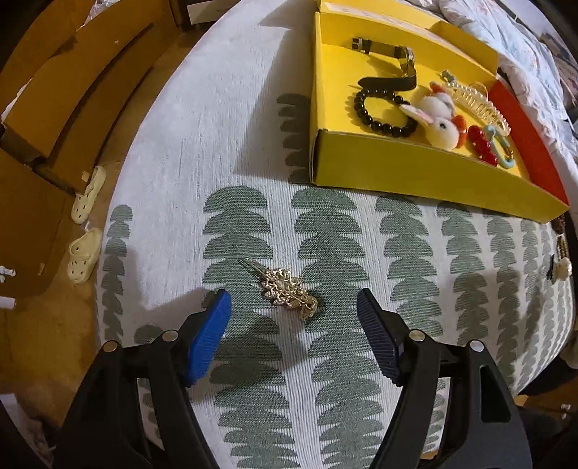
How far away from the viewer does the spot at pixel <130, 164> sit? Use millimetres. It's 180 mm away.
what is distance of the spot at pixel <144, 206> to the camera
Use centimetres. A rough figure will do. That's 16 cm.
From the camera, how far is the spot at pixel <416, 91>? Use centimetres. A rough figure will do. Roughly 19 cm.
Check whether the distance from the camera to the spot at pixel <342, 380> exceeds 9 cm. yep
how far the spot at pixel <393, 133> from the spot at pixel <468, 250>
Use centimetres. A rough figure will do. I'd say 12 cm.
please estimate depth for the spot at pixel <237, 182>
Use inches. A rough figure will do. 6 in.
